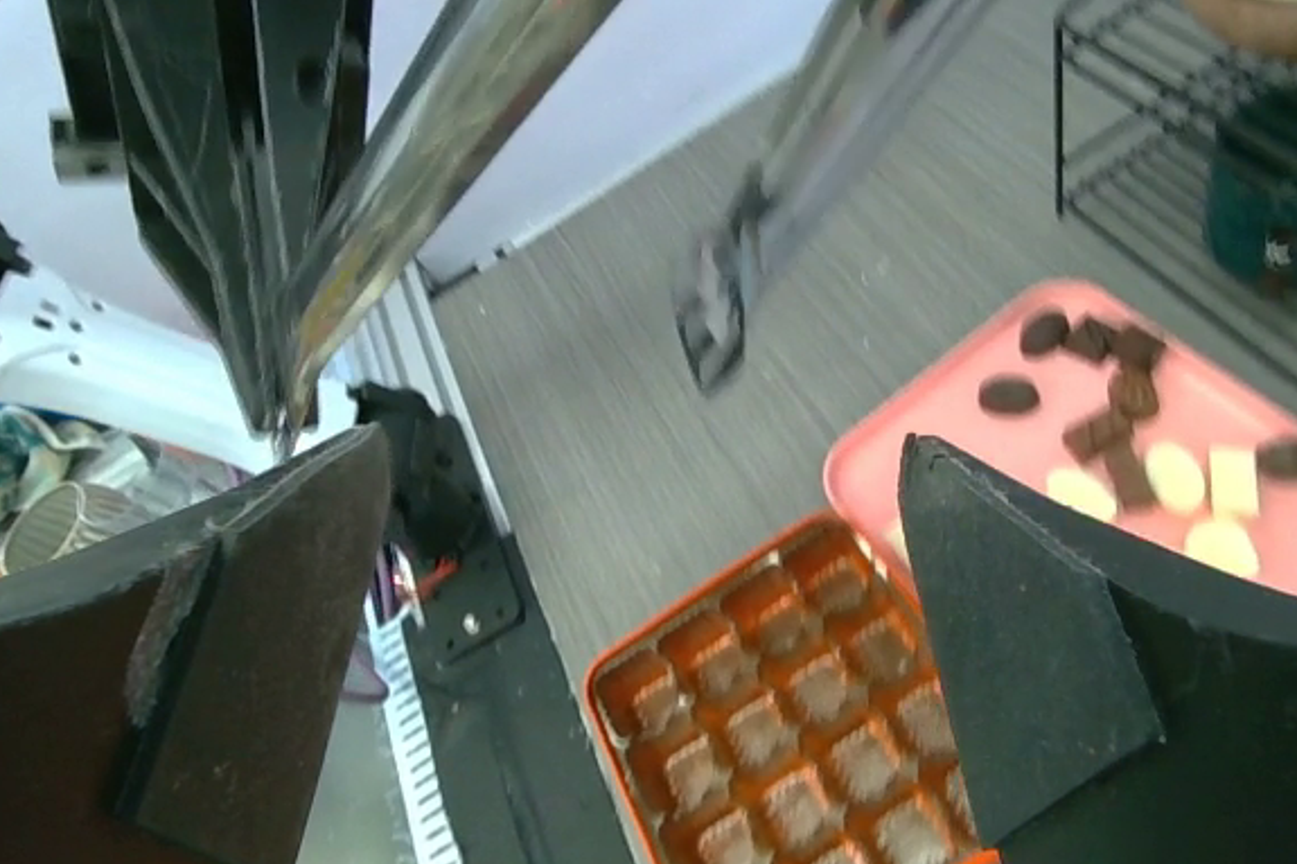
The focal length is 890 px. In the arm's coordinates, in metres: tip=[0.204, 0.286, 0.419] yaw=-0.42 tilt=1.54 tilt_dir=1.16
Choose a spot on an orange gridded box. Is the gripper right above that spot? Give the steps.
Orange gridded box: at (774, 736)
Where the gripper would land: (923, 831)
Error right in the image ~ -0.072 m
Error up in the image ~ 0.052 m
Image right, in the arm's axes = (cos(yaw), sin(yaw)) = (cos(-0.42), sin(-0.42)) = (0.913, -0.408)
Image up, in the arm's axes = (-sin(yaw), cos(yaw)) = (0.408, 0.913)
Move = error right * image right + error up * image up = -0.072 * (0.913, -0.408) + 0.052 * (0.408, 0.913) = (-0.045, 0.077) m
New position = tip + move = (0.204, 0.286) + (-0.045, 0.077) = (0.159, 0.363) m
Distance to move = sqrt((-0.045)**2 + 0.077**2) = 0.089 m
Lined up (within 0.02 m)? 0.089 >= 0.02, so no
